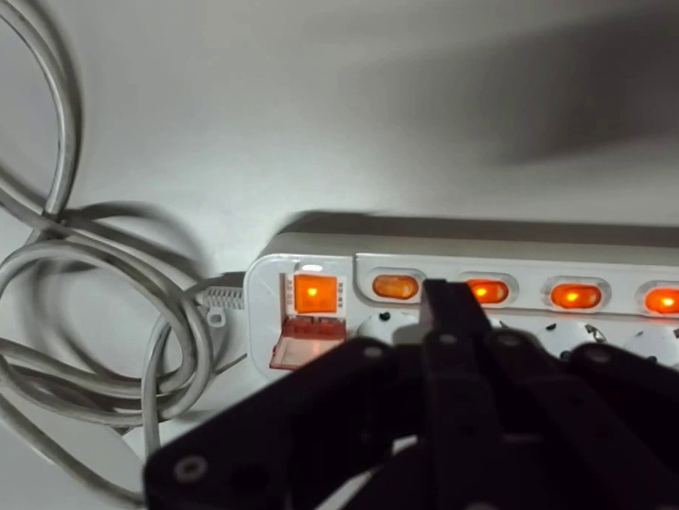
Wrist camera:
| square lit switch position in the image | (315, 292) |
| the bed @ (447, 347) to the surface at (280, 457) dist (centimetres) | Not in the image |
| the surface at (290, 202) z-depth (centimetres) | 29.3 |
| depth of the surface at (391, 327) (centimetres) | 27.0 |
